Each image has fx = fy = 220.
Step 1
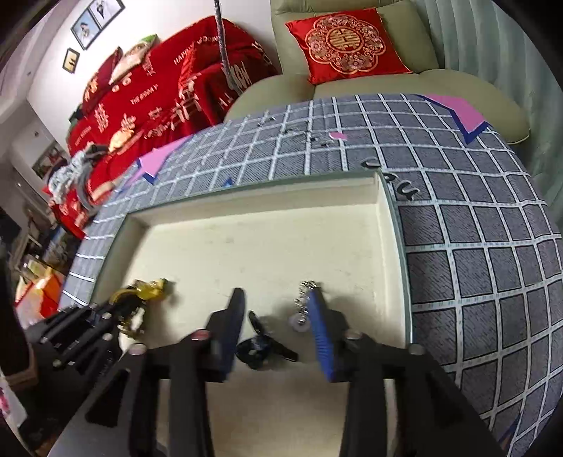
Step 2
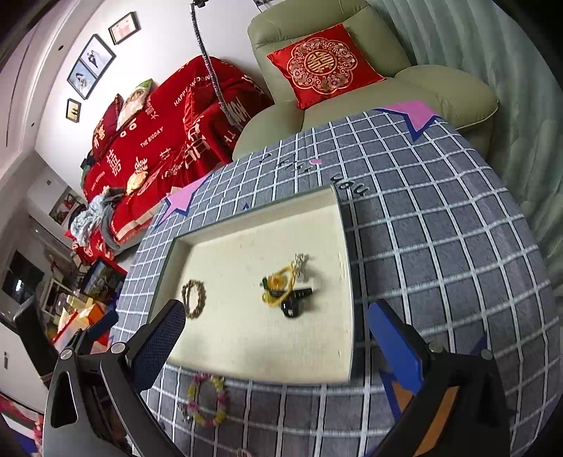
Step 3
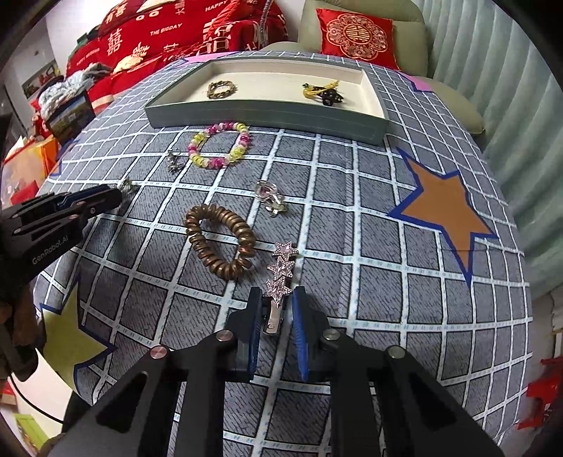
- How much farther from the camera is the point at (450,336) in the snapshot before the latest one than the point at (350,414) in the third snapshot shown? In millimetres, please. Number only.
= 87
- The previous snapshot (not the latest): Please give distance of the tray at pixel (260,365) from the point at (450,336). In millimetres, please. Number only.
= 186
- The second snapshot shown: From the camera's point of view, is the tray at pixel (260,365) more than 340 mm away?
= No.
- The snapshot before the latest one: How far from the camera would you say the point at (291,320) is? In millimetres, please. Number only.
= 210
